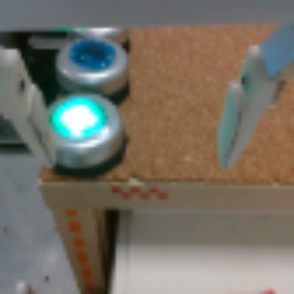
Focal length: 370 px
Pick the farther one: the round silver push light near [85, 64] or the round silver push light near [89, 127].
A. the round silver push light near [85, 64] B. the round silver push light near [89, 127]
A
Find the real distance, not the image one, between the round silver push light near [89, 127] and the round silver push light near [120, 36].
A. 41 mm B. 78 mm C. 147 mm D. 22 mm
C
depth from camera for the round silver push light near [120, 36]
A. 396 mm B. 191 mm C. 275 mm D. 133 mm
A
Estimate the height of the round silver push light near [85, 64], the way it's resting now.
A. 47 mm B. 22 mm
A
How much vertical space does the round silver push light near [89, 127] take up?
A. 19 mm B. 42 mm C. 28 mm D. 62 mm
B
